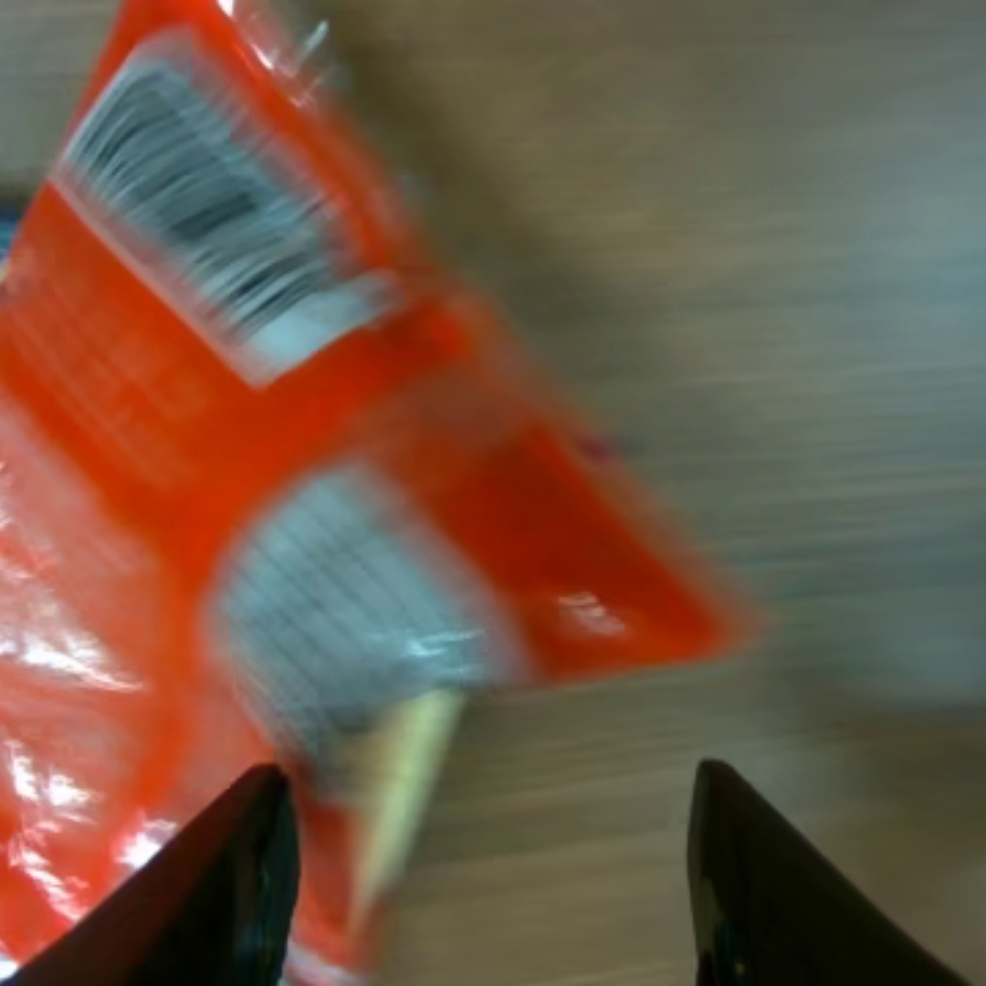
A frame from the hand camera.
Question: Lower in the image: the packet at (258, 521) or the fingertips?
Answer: the fingertips

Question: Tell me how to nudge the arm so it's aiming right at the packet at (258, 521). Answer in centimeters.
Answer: left 2.8, up 2.1

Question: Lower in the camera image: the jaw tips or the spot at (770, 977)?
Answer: the spot at (770, 977)

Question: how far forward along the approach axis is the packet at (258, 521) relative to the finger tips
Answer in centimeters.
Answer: 2.6

